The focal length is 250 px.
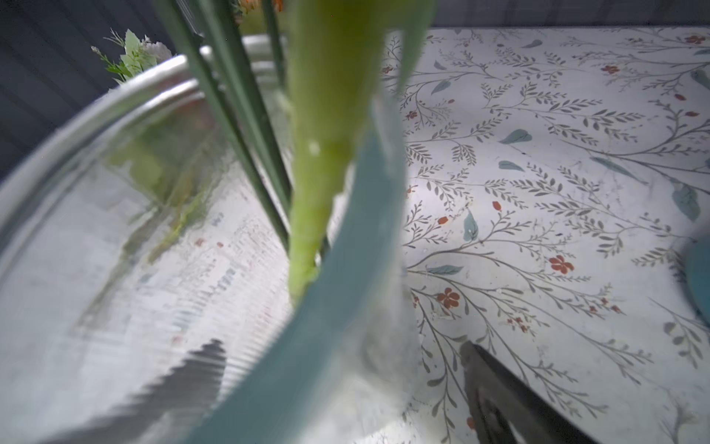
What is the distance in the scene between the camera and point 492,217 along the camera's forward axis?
0.23m

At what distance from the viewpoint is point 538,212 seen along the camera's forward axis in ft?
0.72

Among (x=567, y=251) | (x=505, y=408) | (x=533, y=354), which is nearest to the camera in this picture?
(x=505, y=408)

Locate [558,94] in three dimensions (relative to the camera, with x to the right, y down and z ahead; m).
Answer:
(0.243, -0.131, 0.281)

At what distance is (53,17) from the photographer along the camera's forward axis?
1.462ft

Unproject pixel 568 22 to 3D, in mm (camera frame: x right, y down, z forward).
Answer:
(314, -255, 346)

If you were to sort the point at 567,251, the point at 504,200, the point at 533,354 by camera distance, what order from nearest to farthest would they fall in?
the point at 533,354 → the point at 567,251 → the point at 504,200

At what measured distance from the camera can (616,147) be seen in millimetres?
234

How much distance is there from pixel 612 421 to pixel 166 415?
23.2 centimetres

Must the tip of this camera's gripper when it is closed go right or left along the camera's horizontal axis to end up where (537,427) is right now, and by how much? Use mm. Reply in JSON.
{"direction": "right", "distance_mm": 49}

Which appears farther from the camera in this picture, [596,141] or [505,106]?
[505,106]

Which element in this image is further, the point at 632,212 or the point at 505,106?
the point at 505,106

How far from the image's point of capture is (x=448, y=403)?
169 mm

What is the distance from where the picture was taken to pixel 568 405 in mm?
156

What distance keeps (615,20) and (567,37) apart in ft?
0.23

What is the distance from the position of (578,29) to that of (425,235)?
35.2 centimetres

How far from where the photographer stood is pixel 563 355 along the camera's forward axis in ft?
0.55

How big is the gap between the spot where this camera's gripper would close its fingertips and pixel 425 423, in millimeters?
118

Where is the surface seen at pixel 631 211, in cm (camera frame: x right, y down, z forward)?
(23.6, -0.5, 20.3)

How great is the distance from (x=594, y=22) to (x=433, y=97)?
246 millimetres

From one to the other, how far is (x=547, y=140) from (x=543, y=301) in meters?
0.16

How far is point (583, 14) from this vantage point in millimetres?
335

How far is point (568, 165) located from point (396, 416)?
0.26 m

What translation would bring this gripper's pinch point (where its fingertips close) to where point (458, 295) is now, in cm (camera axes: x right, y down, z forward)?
(9.2, 0.7, 10.5)

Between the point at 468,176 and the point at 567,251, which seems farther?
the point at 468,176

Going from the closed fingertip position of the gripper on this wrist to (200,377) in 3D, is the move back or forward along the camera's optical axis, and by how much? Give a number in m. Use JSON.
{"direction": "back", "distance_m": 0.019}

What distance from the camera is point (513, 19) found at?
0.37 metres
